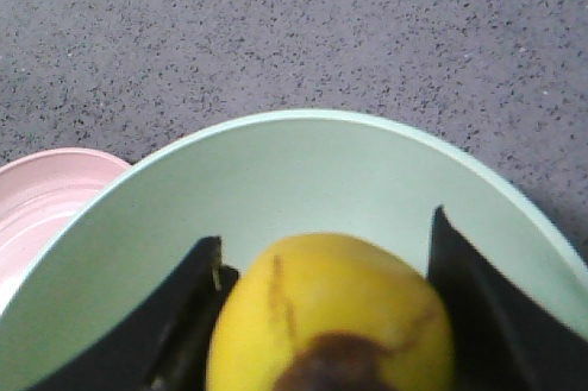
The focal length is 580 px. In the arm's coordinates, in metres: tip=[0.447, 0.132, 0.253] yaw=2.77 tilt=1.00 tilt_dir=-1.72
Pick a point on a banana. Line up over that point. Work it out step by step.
Banana: at (331, 328)
Going straight down, the gripper lands at: (333, 278)
Error right in the picture ≈ 0.012 m
Error up in the picture ≈ -0.019 m
Picture right, in the arm's axes = (cos(yaw), sin(yaw)) = (cos(2.77), sin(2.77)) = (-0.932, 0.363)
Picture up, in the arm's axes = (-sin(yaw), cos(yaw)) = (-0.363, -0.932)
Move = error right × picture right + error up × picture up = 0.012 × (-0.932, 0.363) + (-0.019) × (-0.363, -0.932) = (-0.004, 0.022) m
Goal = tip + move = (0.447, 0.132) + (-0.004, 0.022) = (0.443, 0.154) m
Distance to move = √((-0.004)² + 0.022²) = 0.022 m
Lined up before moving (within 0.02 m)? 0.022 ≥ 0.02, so no
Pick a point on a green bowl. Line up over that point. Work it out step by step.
Green bowl: at (252, 180)
Going straight down, the gripper lands at: (333, 278)
Error right in the picture ≈ -0.052 m
Error up in the picture ≈ 0.065 m
Picture right, in the arm's axes = (cos(yaw), sin(yaw)) = (cos(2.77), sin(2.77)) = (-0.932, 0.363)
Picture up, in the arm's axes = (-sin(yaw), cos(yaw)) = (-0.363, -0.932)
Move = error right × picture right + error up × picture up = -0.052 × (-0.932, 0.363) + 0.065 × (-0.363, -0.932) = (0.025, -0.079) m
Goal = tip + move = (0.447, 0.132) + (0.025, -0.079) = (0.472, 0.053) m
Distance to move = √(0.025² + (-0.079)²) = 0.083 m
Lined up before moving (within 0.02 m)? 0.083 ≥ 0.02, so no
